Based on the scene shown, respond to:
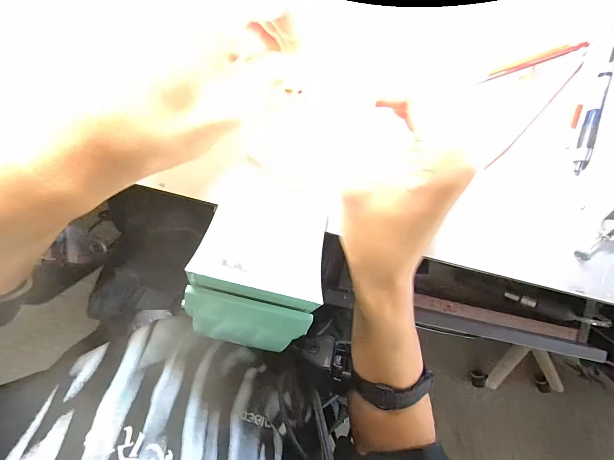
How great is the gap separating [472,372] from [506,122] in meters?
1.416

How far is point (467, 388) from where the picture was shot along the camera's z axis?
1.372 metres

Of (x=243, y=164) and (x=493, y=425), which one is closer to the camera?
(x=243, y=164)

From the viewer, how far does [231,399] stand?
29.6 centimetres

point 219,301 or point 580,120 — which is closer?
point 219,301

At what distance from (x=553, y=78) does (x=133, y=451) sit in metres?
0.442

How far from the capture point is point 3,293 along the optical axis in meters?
0.171

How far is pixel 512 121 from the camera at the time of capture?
25.4cm

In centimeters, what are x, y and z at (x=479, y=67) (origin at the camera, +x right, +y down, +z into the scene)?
(14.4, -13.6, 25.0)

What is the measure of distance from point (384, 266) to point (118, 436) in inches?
8.33

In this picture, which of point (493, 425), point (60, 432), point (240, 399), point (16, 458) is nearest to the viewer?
point (16, 458)

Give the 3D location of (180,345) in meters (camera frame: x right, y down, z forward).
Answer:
(-0.122, 0.111, 0.290)

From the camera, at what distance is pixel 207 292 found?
17.3 centimetres

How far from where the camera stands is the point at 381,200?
0.540ft

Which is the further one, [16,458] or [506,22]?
[506,22]

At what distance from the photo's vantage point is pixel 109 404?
213 millimetres

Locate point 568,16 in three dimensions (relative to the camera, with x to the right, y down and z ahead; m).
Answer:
(0.229, -0.187, 0.263)

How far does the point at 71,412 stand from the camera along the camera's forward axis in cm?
19.5

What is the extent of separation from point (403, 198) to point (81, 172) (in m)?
0.148

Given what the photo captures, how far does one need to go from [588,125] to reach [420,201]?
0.230m

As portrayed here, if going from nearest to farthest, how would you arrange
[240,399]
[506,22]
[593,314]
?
[506,22]
[240,399]
[593,314]

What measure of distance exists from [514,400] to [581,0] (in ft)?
5.102

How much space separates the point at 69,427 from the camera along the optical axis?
18.8cm
